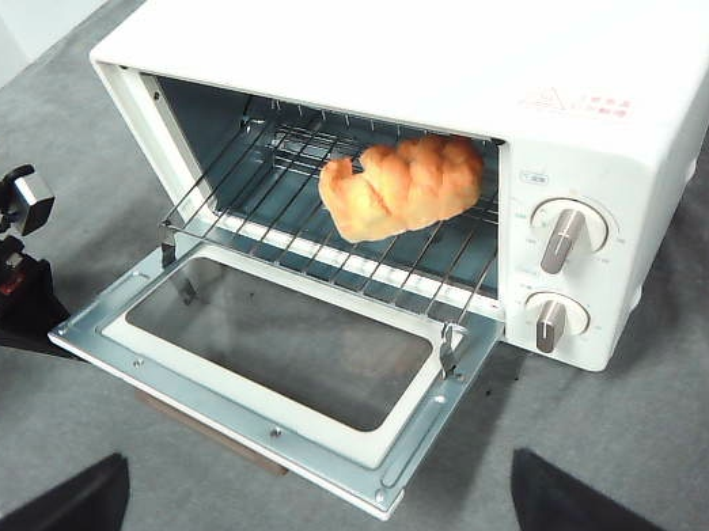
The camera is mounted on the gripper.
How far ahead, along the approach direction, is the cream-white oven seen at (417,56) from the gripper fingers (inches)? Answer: 10.1 in
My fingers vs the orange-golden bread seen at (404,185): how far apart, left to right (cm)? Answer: 5.3 cm right
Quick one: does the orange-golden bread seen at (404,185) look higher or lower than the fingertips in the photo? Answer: higher
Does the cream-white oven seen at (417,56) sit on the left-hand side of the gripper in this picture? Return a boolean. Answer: false
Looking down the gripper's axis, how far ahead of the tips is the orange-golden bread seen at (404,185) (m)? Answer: 0.288 m
